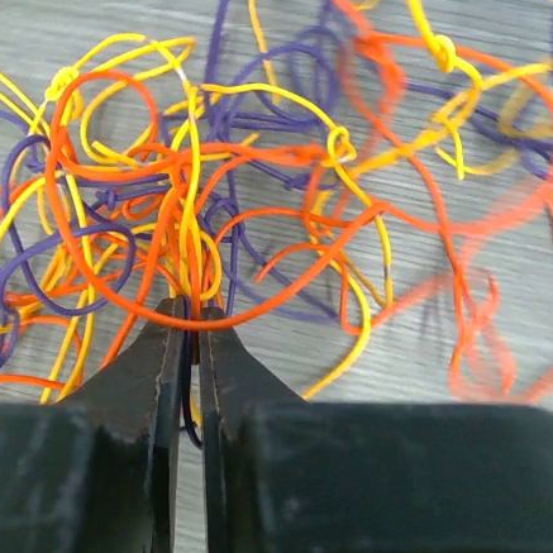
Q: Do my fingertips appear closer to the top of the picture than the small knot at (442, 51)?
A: no
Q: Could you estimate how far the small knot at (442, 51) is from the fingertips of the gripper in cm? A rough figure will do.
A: 12 cm
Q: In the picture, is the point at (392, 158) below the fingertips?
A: no
